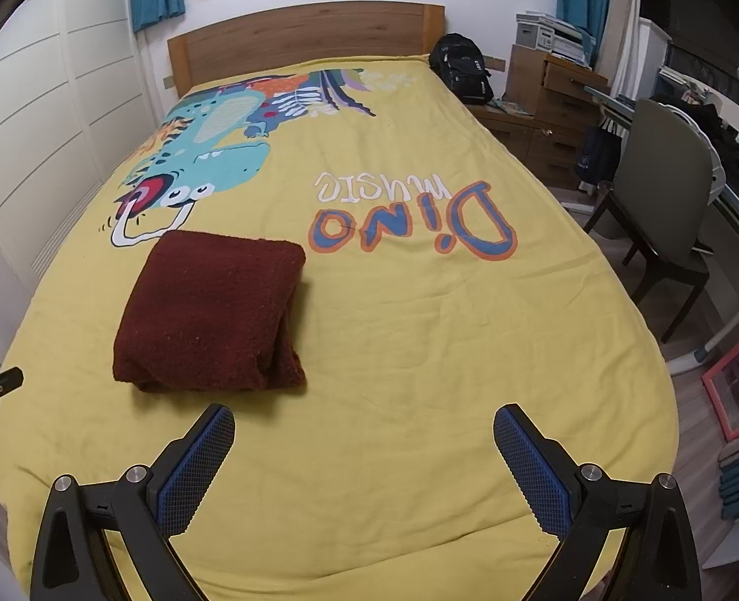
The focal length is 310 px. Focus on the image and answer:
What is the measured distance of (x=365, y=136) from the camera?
2.599 feet

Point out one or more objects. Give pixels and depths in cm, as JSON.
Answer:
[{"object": "yellow bedspread", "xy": [423, 349], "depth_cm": 37.1}]

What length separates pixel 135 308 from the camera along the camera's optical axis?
32.5cm

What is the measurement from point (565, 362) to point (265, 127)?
1.051 meters

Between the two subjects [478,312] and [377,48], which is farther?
[377,48]

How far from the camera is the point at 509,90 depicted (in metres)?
1.502

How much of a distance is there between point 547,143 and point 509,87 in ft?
1.556

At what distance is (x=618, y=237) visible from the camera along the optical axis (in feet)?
4.413

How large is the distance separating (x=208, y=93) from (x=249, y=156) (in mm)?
948

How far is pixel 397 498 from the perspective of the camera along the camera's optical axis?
0.870 ft

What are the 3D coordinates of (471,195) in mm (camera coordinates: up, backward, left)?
(218, -593, -210)

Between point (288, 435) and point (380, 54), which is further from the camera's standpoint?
point (380, 54)

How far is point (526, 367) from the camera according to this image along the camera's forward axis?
1.147 ft

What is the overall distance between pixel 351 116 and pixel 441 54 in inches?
35.83

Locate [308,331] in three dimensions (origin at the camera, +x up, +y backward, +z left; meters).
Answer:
(-0.039, -0.389, 0.078)

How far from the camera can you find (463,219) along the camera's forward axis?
534mm

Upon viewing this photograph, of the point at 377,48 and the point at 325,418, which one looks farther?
the point at 377,48

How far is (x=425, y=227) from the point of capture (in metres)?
0.511
